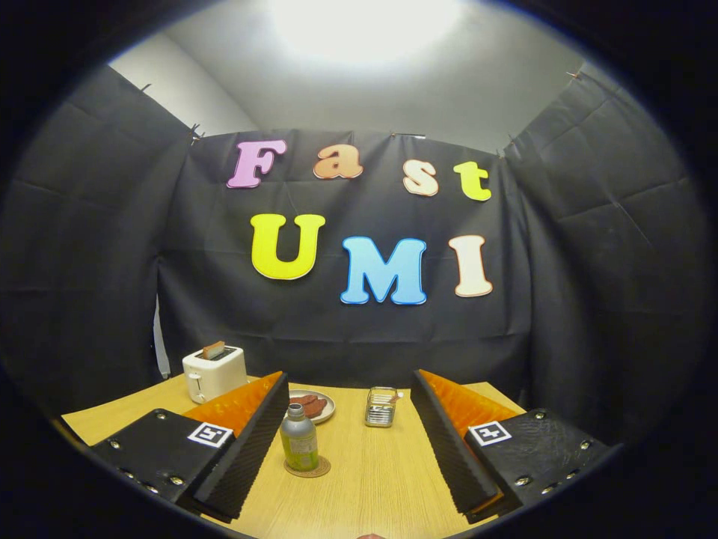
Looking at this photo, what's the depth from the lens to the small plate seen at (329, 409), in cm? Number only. 54
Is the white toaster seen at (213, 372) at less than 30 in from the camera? Yep
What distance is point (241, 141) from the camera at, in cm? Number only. 116
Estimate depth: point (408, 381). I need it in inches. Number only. 32
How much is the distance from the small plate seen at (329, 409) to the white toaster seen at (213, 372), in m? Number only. 0.33
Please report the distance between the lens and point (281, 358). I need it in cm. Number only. 87
